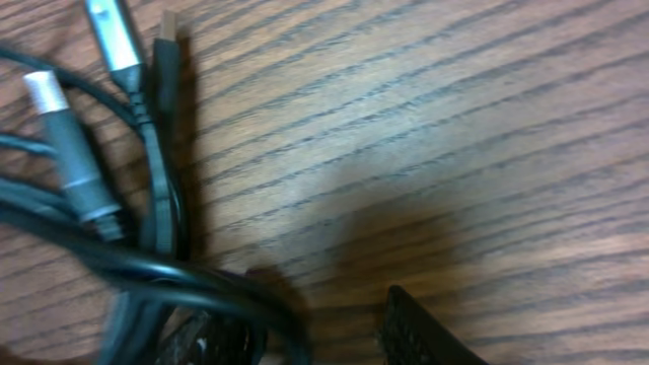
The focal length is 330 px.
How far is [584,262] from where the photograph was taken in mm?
89

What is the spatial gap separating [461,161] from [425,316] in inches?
1.80

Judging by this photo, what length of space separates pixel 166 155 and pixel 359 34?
68 millimetres

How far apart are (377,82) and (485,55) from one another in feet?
0.10

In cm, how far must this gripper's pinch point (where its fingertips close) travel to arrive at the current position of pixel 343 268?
1.2

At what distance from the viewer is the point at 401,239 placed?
0.10 metres

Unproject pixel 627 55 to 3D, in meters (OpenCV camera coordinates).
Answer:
(0.084, -0.035, 0.090)

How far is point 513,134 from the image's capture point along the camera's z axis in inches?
3.68

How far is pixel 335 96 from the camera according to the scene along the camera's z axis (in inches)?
4.01

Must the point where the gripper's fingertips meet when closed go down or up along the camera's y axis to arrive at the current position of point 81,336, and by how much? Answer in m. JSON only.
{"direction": "down", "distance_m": 0.018}

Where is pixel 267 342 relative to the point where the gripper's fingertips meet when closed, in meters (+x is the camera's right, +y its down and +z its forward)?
(-0.016, 0.014, 0.005)

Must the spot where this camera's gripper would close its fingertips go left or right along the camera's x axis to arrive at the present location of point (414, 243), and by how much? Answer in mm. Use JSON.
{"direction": "right", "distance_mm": 27}

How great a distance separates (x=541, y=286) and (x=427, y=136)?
52mm

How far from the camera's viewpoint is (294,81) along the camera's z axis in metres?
0.10

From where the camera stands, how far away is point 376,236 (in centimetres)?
9.8

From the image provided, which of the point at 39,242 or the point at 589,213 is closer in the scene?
the point at 589,213

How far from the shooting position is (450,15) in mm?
98

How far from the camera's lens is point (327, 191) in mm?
101

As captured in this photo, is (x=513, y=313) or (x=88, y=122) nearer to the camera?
(x=513, y=313)

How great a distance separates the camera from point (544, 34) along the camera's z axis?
94 millimetres

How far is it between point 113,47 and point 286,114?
5.0 centimetres

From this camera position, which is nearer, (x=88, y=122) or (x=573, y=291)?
(x=573, y=291)

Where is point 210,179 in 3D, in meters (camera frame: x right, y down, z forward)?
(-0.036, 0.000, 0.107)

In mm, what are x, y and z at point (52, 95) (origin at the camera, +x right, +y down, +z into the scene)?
(-81, -26, 98)

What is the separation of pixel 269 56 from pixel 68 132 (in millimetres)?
64
